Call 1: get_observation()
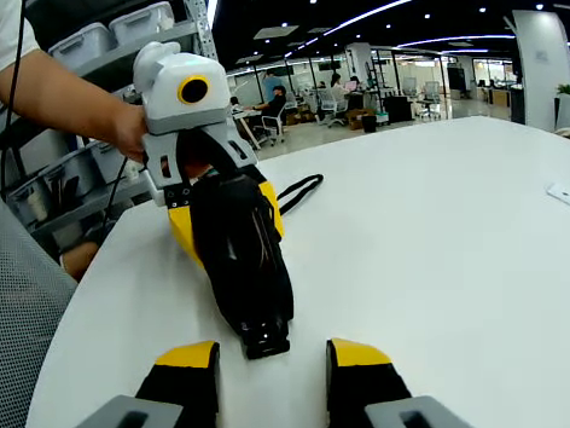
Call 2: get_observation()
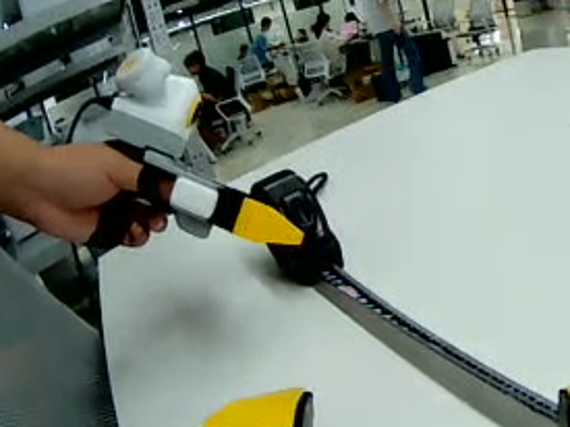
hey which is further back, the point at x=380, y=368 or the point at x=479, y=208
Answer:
The point at x=479, y=208.
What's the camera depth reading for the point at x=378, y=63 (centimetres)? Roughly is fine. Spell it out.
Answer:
Four hundred fifty-three centimetres.
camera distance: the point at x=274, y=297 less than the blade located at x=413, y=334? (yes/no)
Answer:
No.
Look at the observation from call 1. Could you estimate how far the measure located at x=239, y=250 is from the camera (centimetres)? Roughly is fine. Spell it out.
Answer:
Thirteen centimetres.
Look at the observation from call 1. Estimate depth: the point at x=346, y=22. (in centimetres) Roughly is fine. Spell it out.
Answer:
Four hundred eighteen centimetres.
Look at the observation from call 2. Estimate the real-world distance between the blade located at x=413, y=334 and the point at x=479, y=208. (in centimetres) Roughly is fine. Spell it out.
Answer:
Seventeen centimetres.
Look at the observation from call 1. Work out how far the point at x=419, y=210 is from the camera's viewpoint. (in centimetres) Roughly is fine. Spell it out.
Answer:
Twenty-three centimetres.
